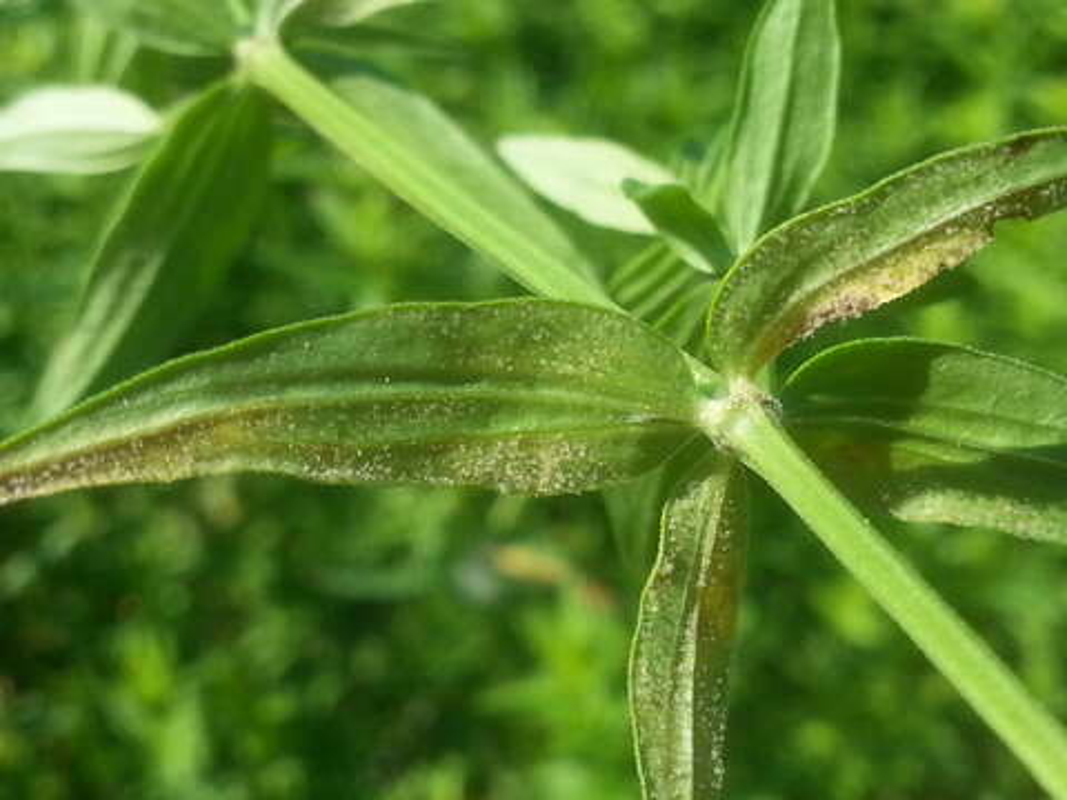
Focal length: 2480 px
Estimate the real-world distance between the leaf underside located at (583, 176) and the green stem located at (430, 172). ~21 millimeters
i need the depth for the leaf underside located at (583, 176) ~185 millimeters
